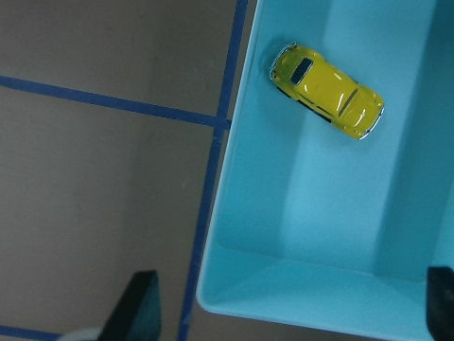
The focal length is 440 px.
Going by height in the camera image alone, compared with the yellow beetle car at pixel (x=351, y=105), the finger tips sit lower.
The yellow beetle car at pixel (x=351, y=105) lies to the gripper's right.
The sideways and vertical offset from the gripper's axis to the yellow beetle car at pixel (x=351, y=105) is 0.070 meters to the right and 0.045 meters up.
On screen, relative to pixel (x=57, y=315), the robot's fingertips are higher.
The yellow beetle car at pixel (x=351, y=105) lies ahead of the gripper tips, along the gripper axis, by 0.231 meters.
